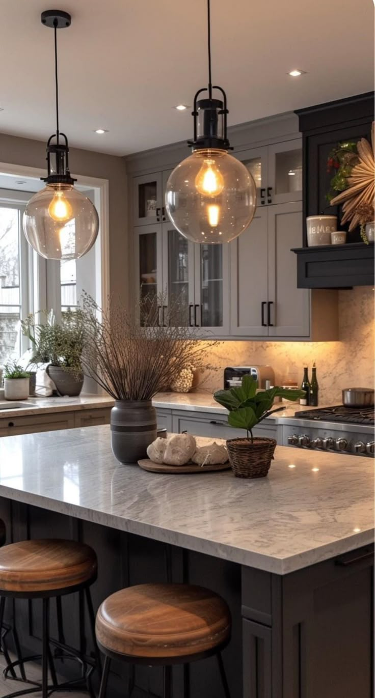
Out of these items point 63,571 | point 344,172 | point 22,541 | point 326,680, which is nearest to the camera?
point 326,680

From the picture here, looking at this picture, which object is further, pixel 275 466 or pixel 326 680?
pixel 275 466

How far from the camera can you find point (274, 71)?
3.86m

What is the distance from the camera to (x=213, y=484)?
2.56m

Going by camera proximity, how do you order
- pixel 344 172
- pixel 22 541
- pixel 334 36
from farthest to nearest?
pixel 344 172
pixel 334 36
pixel 22 541

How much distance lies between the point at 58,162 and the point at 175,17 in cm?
82

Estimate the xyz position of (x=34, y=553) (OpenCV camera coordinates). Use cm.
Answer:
(-51, 69, 250)

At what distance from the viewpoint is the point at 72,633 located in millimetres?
2922

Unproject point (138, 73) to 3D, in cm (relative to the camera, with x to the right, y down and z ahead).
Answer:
(-26, -143, 387)

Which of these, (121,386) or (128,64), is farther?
(128,64)

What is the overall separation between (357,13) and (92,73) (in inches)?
55.3

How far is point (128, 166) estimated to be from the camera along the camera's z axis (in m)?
5.91

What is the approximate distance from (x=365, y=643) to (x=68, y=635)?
4.21 feet

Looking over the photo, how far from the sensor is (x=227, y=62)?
3.71 metres

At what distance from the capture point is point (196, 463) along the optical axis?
2.77m

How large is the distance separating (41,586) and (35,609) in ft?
2.92

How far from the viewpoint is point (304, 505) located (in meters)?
2.23

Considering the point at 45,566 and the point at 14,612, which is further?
the point at 14,612

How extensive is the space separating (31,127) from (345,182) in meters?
2.10

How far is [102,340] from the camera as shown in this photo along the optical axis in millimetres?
2912

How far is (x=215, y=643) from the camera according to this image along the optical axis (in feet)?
6.29

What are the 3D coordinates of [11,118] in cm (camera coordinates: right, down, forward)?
(-112, -146, 472)

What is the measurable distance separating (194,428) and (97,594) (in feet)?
7.50
